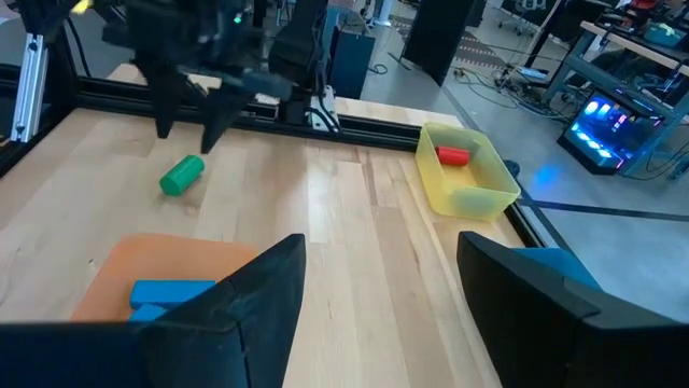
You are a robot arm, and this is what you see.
1. Which side edge of the image, right or left, would the blue block seen at 162,292 reach if pushed sideways along the longest route out? Answer in JSON.
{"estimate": "right"}
2. If the robot turned its wrist camera as little as possible so that the yellow bin seen at 472,190 ended up dead centre, would it turn right or left? Answer in JSON.
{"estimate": "right"}
